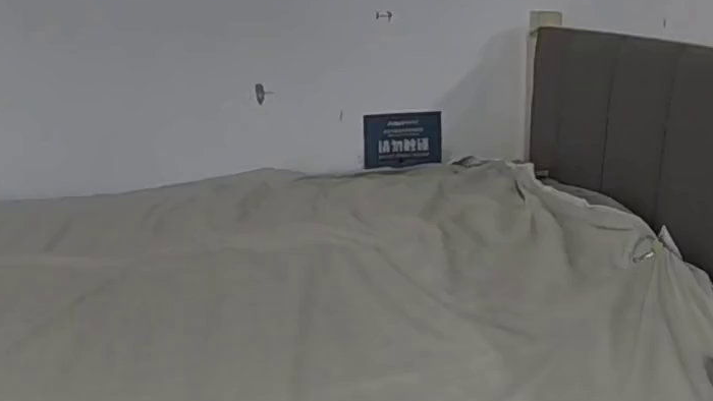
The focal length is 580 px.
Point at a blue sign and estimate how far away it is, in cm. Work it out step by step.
Position in the image: (391, 136)
Edge pixels: (364, 141), (441, 138)
Size in the image = sqrt((441 - 364)^2 + (141 - 138)^2) = 77 px
Actual size: about 17.5 cm
Depth = focal length * actual size / size in the image = 580 * 17.5 / 77 = 131.8 cm
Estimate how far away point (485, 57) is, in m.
1.229
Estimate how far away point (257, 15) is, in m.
1.156
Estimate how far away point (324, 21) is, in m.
1.174
